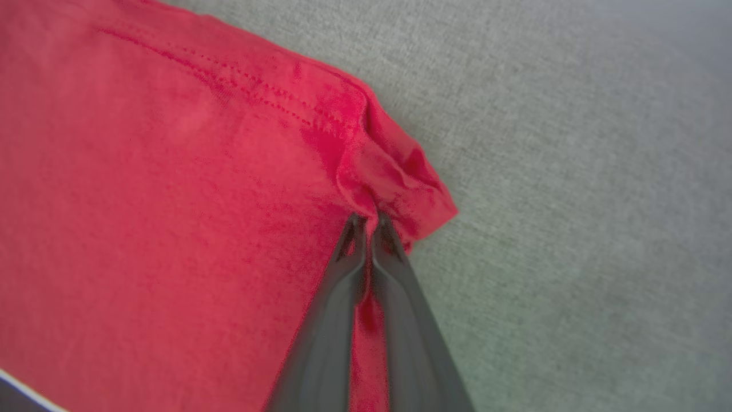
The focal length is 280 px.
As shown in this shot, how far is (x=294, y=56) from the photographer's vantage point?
0.302 ft

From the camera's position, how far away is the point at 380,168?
0.093 meters

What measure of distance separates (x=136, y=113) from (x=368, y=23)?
0.085 metres

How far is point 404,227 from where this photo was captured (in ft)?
0.315

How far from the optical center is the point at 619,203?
0.101 meters

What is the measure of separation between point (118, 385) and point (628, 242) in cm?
19.5

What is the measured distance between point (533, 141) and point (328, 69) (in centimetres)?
7.5

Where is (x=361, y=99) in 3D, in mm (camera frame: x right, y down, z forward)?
(-1, -34, 92)

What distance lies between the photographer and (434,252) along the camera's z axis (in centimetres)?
9.7

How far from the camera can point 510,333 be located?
0.327 ft

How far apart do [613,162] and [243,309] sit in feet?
0.473

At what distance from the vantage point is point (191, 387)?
9.5cm

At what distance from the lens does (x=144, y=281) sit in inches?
3.74

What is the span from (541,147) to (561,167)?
11 millimetres

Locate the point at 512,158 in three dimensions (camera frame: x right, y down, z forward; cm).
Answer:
(5.2, -1.6, 9.7)

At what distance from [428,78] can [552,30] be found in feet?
0.169

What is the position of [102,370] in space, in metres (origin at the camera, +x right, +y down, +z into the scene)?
(-0.094, 0.060, 0.095)

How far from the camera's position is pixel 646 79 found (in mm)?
101
